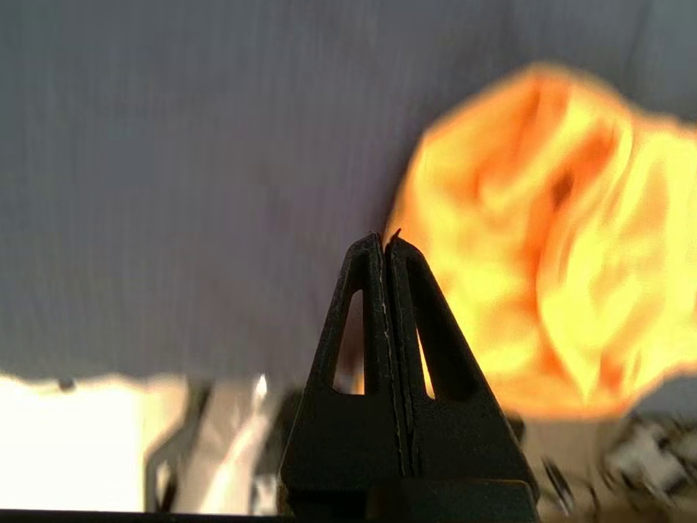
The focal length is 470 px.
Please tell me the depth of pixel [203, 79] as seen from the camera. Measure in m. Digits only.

0.174

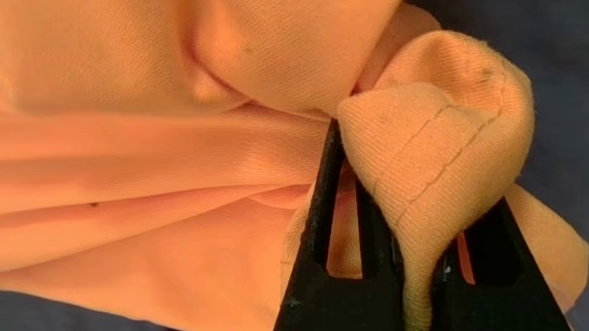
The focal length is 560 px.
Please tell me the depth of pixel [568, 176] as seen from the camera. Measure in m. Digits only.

0.152

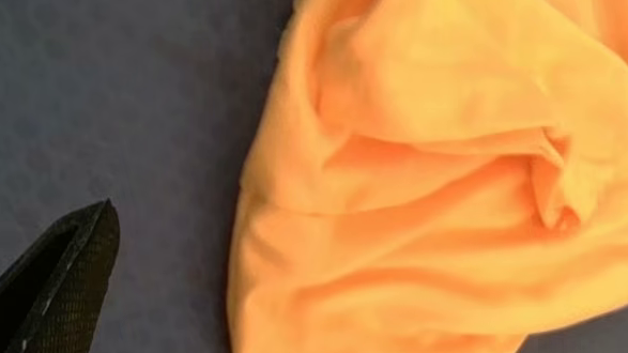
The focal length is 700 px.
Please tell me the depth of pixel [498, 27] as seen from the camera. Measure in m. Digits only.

0.232

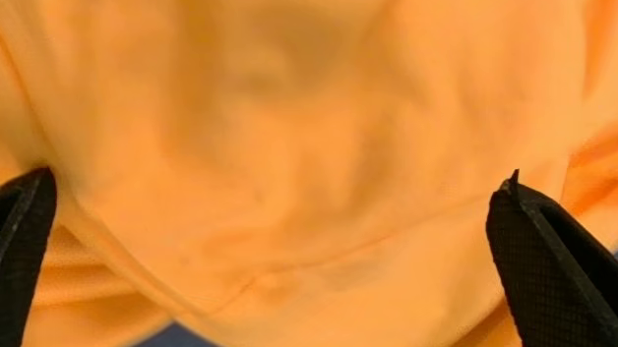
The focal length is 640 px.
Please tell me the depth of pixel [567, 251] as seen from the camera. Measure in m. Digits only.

0.103

